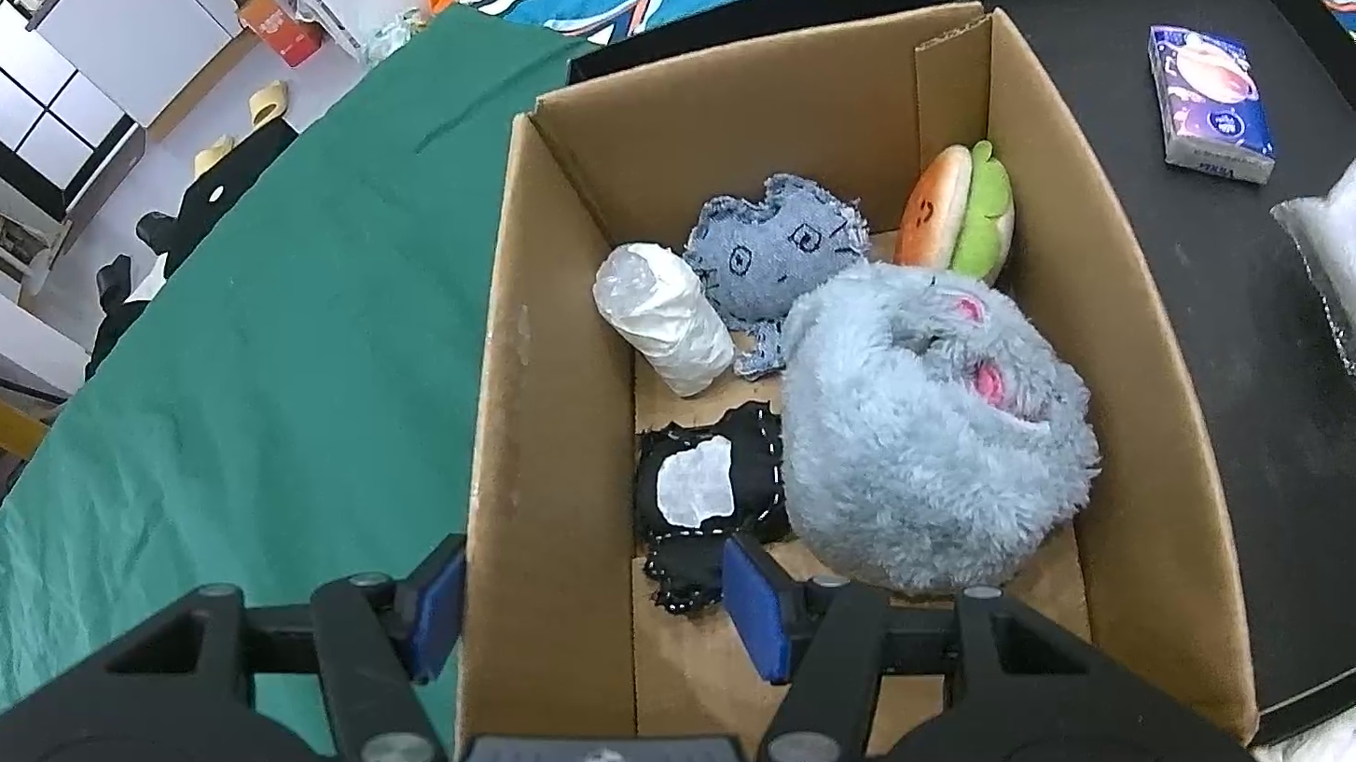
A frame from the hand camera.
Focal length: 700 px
[request] If the screen darkens row by row starting at the bottom, which of the fluffy grey-blue plush at (938, 436) or the white plastic-wrapped roll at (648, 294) goes dark first?
[reply] The fluffy grey-blue plush
[request] Which way does the burger plush at (960, 209) slide in the picture if it's pulled away from the white plastic-wrapped roll, left or right?
[reply] Right
[request] After turning this image a quarter turn counterclockwise, is the white plastic-wrapped roll below or above the fluffy grey-blue plush at (938, 436)?
[reply] Below
[request] Suppose a lens blur is added that grows stronger with distance from the camera. Which of the white plastic-wrapped roll or the fluffy grey-blue plush at (938, 436) would be less blurred?
[reply] The fluffy grey-blue plush
[request] Which of the burger plush at (960, 209) or the fluffy grey-blue plush at (938, 436) would a wiper moving upward from the image's bottom border reach sooner?
[reply] The fluffy grey-blue plush
